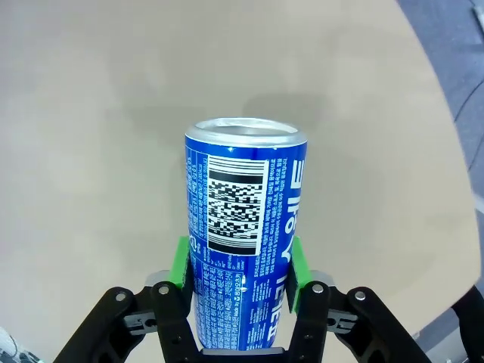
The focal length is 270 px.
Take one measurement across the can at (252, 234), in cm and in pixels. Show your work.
Actual size ≈ 4.5 cm
Endpoints: (189, 234), (293, 234)
Size in pixels = 293 − 189 = 104 px
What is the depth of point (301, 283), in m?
0.11
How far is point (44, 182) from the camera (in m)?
0.18
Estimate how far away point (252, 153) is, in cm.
9.5
